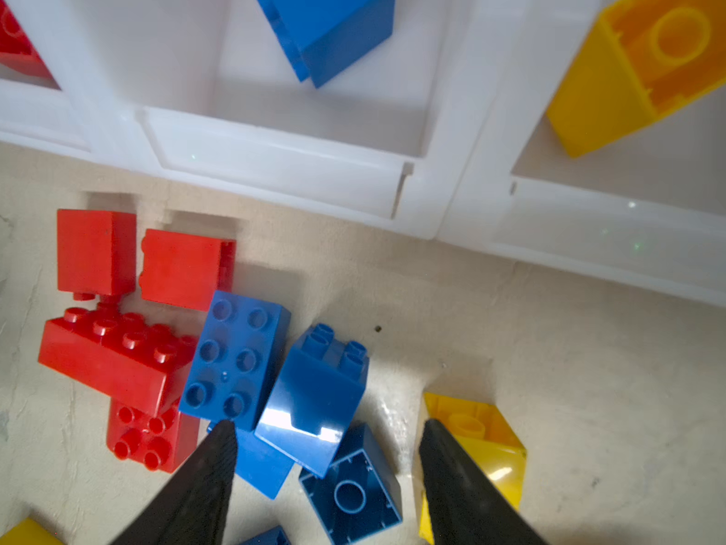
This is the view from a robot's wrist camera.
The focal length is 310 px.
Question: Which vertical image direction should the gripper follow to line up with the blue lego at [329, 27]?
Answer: up

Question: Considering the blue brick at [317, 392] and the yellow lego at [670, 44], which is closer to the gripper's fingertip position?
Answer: blue brick

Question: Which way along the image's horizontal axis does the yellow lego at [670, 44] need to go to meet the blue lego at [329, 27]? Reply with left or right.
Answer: left

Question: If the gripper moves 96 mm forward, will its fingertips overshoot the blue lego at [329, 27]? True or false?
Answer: True.

